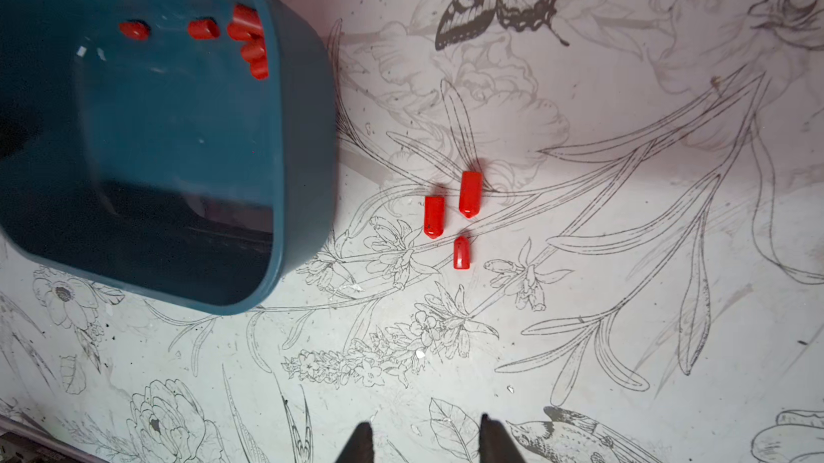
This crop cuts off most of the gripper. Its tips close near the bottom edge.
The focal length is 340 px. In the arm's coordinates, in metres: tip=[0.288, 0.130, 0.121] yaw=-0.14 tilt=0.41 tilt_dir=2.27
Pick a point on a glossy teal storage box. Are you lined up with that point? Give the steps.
Glossy teal storage box: pixel (164, 189)
Where the gripper would land: (489, 303)
Gap right in the image ~ -0.250 m
Gap up in the image ~ 0.060 m
Image right, in the arm's axes = (cos(yaw), sin(yaw)) = (cos(-0.14), sin(-0.14)) = (0.990, -0.140)
Image up, in the arm's axes = (-sin(yaw), cos(yaw)) = (0.140, 0.990)
Move = gap right * image right + gap up * image up = -0.250 * (0.990, -0.140) + 0.060 * (0.140, 0.990) = (-0.239, 0.094) m
Goal = tip + move = (0.288, 0.130) + (-0.239, 0.094) = (0.049, 0.224) m
Length of the move = sqrt((-0.239)**2 + 0.094**2) = 0.257 m
Lined up (within 0.02 m)? 0.257 >= 0.02, so no
